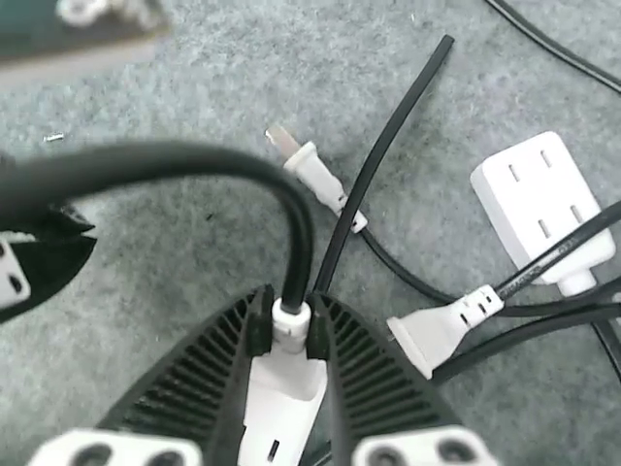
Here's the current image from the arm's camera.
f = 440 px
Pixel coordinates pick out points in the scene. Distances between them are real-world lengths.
How far is the spot at [290, 47] to the spot at [388, 385]? A rough figure will do. roughly 0.16 meters
Let me check the distance from the spot at [53, 246] to the spot at [310, 289]. A rough figure will do. The distance is about 0.09 meters.
i need the depth for the spot at [310, 289]
A rough figure will do. Estimated at 0.18 meters.
Find out if the spot at [388, 385] is farther than 0.06 meters from the camera yes
What's the camera's distance to the spot at [290, 47]? A rough figure will do. It's roughly 0.20 meters from the lens.
what depth is the spot at [273, 214] at
A rough figure will do. Approximately 0.18 meters.
Need depth of the spot at [503, 36] from the camera. A rough figure will do. Roughly 0.19 meters from the viewpoint.
Give the depth of the spot at [523, 235] relative to the camera. A rough figure will do. 0.15 meters, roughly.
